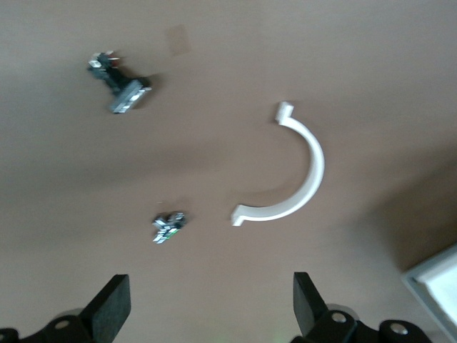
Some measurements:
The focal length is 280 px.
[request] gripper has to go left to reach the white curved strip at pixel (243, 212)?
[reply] No.
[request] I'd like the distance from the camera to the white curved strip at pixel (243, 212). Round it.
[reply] 41 cm.
